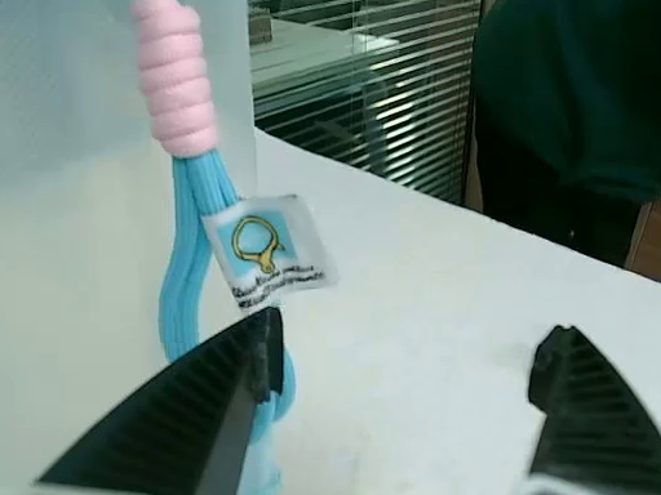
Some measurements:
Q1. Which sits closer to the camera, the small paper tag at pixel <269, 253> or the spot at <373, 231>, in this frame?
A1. The small paper tag at pixel <269, 253> is closer to the camera.

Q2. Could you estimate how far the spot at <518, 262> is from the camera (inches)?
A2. About 18.0 in from the camera.

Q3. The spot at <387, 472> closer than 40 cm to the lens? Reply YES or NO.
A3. YES

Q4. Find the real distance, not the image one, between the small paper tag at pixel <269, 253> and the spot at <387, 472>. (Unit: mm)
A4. 194 mm or so.

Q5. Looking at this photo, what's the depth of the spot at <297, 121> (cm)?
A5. Around 90.3 cm.

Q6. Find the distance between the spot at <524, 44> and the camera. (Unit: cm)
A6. 71.1 cm from the camera.

